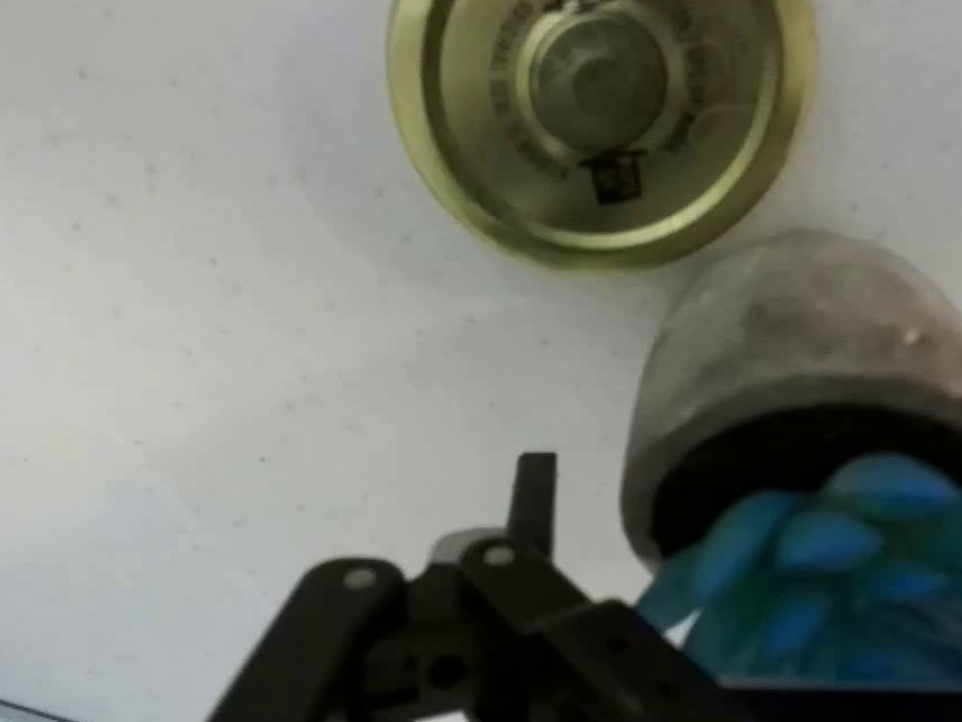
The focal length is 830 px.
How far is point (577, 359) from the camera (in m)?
0.173
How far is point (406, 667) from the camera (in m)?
0.110
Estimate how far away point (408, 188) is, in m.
0.150
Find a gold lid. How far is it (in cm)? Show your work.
Position in the image: (599, 104)
Edge pixels: (399, 127), (796, 127)
Size in pixels = 796 - 399 = 397 px
Physical size ≈ 6.5 cm
Depth = focal length × physical size / size in pixels = 830 × 6.5 / 397 = 13.6 cm
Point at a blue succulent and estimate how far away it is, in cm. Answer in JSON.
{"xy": [842, 581], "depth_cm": 11.0}
